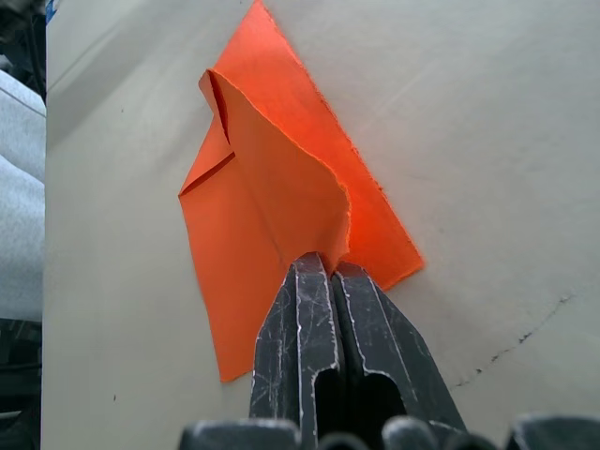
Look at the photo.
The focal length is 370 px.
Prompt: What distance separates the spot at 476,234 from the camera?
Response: ~0.089 m

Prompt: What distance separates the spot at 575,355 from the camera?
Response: ~0.072 m

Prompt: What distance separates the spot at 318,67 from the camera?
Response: ~0.136 m

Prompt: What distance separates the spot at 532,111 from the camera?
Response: ~0.091 m

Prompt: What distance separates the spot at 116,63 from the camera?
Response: ~0.245 m

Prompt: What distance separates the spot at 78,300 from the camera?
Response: ~0.174 m

